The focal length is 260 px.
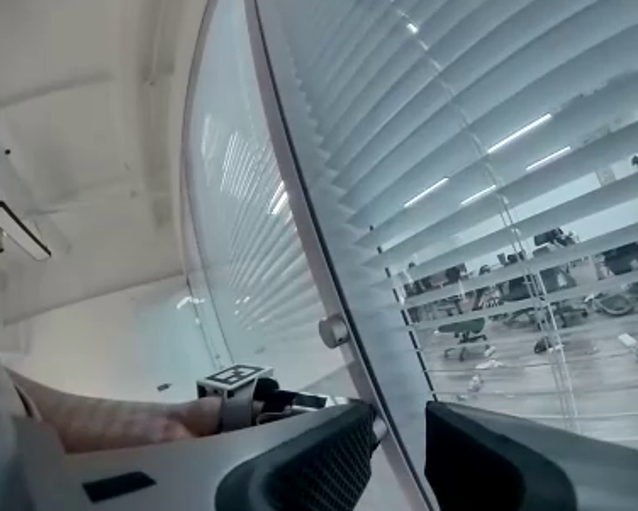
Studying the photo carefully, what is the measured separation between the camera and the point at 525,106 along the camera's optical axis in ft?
0.346

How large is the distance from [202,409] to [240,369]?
70mm

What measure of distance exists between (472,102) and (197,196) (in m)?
1.216

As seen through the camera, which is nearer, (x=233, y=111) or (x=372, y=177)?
(x=372, y=177)

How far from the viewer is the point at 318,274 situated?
28.2 centimetres

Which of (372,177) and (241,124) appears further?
(241,124)

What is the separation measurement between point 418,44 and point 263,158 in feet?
0.929

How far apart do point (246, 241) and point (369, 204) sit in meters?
0.378

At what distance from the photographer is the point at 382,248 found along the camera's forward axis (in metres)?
0.238

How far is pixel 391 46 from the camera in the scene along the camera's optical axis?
0.174 metres

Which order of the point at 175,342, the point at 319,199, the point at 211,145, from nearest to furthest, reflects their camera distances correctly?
1. the point at 319,199
2. the point at 211,145
3. the point at 175,342

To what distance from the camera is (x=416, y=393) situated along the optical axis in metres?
0.212

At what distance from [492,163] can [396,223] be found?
9.5 cm

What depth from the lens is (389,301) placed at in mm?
229

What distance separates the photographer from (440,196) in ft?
0.563

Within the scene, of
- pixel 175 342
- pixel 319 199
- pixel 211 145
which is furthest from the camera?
pixel 175 342

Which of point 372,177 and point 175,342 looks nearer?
point 372,177

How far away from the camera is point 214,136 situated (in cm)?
71.1

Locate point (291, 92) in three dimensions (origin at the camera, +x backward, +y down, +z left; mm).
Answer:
(-301, -199, 44)

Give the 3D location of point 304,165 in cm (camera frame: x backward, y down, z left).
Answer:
(-28.7, -9.9, 1.8)

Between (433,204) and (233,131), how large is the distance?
49.6 centimetres

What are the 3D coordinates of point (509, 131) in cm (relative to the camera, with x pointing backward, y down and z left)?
(-11.8, -7.9, -10.9)

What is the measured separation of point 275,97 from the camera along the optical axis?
319mm
